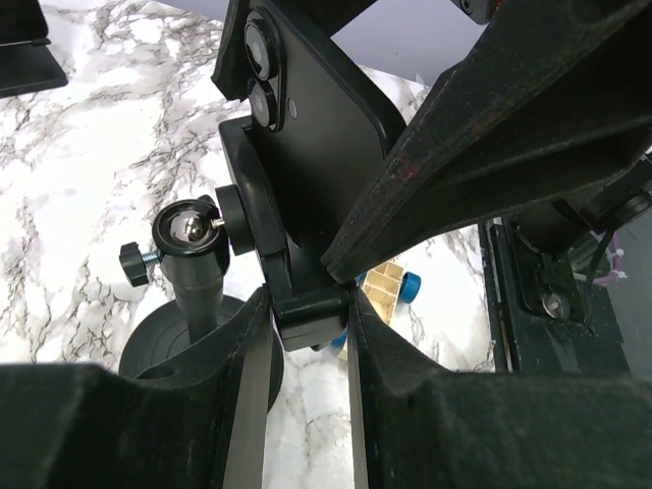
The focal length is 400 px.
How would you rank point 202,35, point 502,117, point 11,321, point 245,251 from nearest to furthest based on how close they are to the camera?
1. point 502,117
2. point 245,251
3. point 11,321
4. point 202,35

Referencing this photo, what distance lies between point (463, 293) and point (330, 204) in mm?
306

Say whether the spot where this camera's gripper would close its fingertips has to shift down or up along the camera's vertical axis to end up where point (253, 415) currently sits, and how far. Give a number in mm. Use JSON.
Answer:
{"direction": "down", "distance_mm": 19}

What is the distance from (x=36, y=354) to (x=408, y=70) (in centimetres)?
58.9

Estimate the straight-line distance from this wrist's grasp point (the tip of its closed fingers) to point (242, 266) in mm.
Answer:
206

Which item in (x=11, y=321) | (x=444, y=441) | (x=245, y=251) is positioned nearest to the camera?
(x=444, y=441)

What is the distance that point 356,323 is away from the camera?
10.7cm

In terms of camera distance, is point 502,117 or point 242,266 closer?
point 502,117

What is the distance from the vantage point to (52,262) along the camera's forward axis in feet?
1.001

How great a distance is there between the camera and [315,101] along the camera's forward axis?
0.101m

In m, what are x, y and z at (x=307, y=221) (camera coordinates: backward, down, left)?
(-0.136, -0.009, 0.007)

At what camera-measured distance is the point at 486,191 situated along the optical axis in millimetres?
102

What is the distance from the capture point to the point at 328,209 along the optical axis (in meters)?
0.120

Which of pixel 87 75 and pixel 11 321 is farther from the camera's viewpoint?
pixel 87 75

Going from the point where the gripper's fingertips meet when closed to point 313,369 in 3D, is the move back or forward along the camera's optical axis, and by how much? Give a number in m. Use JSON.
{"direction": "forward", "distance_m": 0.160}

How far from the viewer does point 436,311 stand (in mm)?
369

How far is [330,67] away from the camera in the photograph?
9.0 centimetres

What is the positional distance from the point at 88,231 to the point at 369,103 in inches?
12.53

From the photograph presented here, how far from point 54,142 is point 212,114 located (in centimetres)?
15.4

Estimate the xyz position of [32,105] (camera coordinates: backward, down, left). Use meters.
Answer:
(-0.384, -0.140, 0.289)

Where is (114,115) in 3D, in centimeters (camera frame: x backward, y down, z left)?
(-40.2, -13.6, 21.8)

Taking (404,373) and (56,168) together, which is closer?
(404,373)

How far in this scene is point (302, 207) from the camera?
136 millimetres

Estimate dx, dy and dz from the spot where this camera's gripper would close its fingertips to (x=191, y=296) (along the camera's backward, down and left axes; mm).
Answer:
(-14, 1, 50)

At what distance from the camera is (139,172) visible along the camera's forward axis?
1.220ft

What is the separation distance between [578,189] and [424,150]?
0.052 meters

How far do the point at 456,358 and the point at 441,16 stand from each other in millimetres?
469
